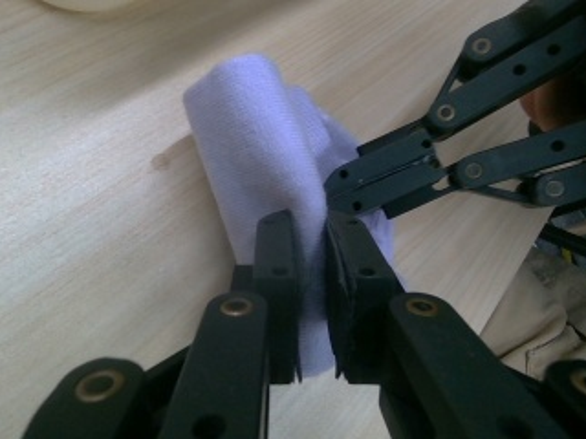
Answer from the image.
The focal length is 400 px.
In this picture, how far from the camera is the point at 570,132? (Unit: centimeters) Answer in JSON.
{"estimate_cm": 12.3}
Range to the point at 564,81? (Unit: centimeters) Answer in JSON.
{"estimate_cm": 15.3}
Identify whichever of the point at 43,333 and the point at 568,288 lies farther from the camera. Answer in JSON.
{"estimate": "point at 568,288"}
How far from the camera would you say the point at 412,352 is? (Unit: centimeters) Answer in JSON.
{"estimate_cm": 5.8}
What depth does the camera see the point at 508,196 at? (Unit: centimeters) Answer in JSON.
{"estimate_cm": 13.3}
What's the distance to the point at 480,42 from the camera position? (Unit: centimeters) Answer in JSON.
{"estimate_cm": 12.9}
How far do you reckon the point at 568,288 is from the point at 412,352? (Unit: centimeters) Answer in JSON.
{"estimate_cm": 41.9}
